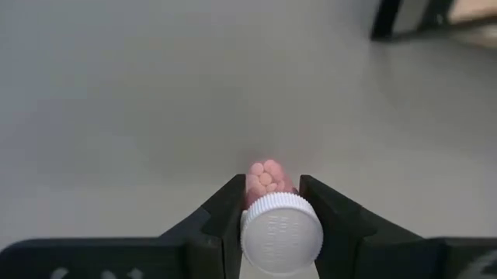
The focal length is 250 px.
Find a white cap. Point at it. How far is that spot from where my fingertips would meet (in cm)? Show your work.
Where the fingertips would meet: at (274, 185), depth: about 11.0 cm
White cap: at (282, 229), depth: about 7.9 cm
Forward = object depth - fingertip depth = 7.9 - 11.0 = -3.1 cm
Right of the fingertips: about 0.0 cm
Down from the fingertips: about 0.8 cm
Distance = sqrt(forward^2 + right^2 + down^2) = sqrt((-3.1)^2 + 0.0^2 + 0.8^2) = 3.2 cm
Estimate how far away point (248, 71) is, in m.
0.136
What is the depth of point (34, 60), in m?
0.121
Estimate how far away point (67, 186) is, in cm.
14.0
